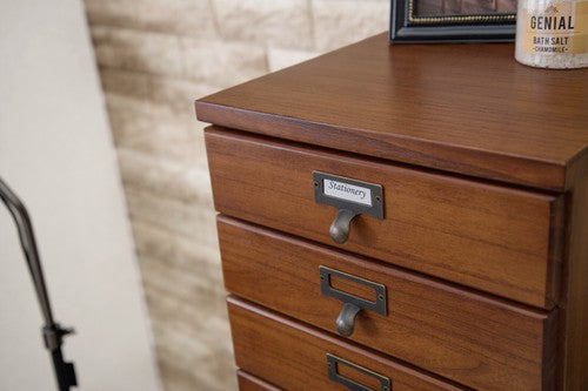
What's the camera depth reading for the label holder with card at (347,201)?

1004 mm

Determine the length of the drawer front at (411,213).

305 mm

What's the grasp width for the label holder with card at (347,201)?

69 mm

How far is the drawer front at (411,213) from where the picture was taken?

967 mm

